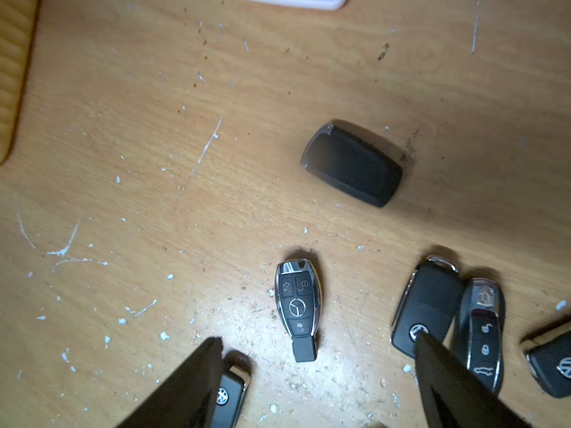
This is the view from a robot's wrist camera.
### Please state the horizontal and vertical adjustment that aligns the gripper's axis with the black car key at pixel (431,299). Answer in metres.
In the gripper's own frame, pointing the fingers straight at the black car key at pixel (431,299) calls for a shift of 0.080 m to the right and 0.035 m down.

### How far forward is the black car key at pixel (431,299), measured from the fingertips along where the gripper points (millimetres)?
The black car key at pixel (431,299) is 60 mm ahead.

